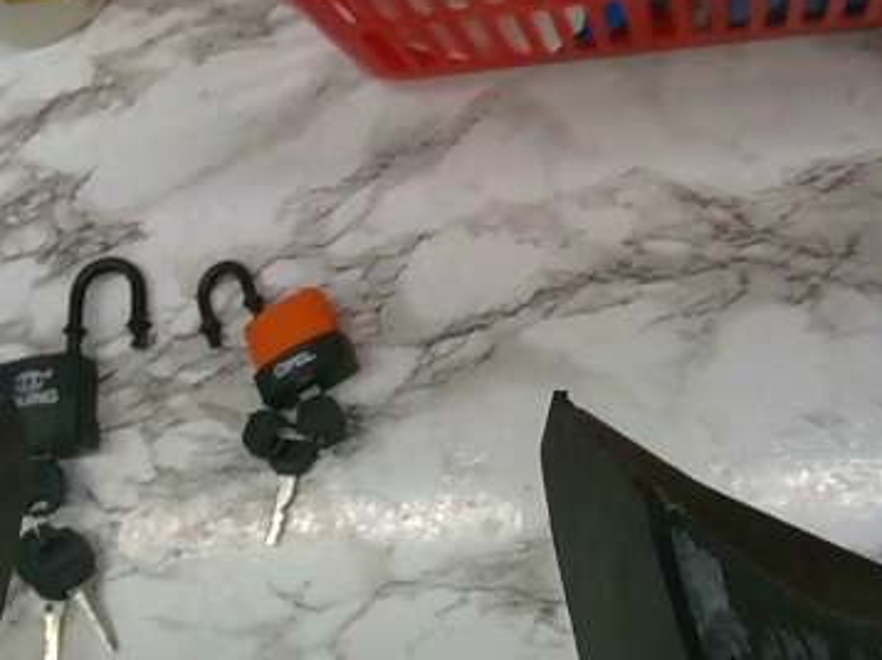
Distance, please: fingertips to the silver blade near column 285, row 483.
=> About 29.6 centimetres.
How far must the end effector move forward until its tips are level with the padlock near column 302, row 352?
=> About 18.1 centimetres.
